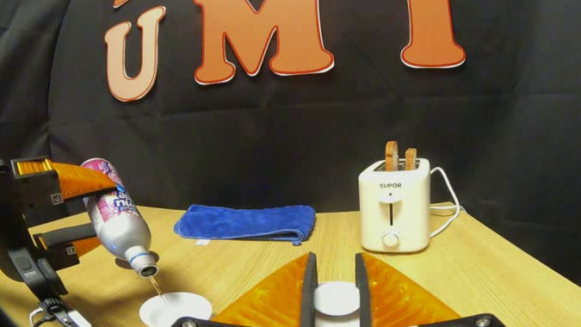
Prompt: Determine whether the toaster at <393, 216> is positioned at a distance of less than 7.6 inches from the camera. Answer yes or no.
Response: No

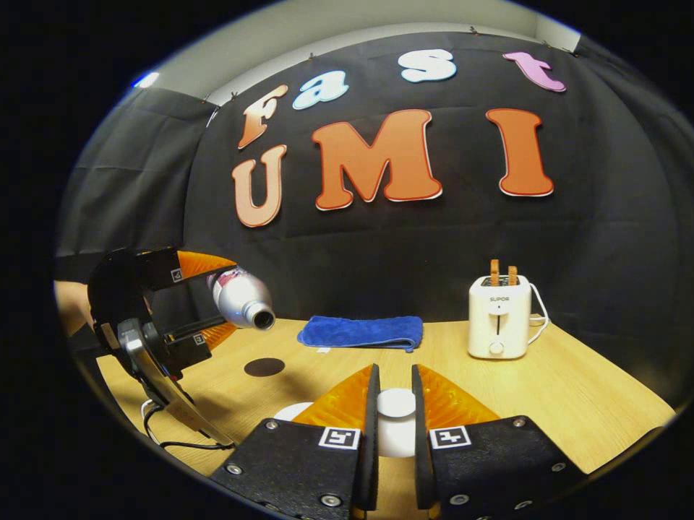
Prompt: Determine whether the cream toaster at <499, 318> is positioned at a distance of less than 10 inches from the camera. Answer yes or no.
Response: No

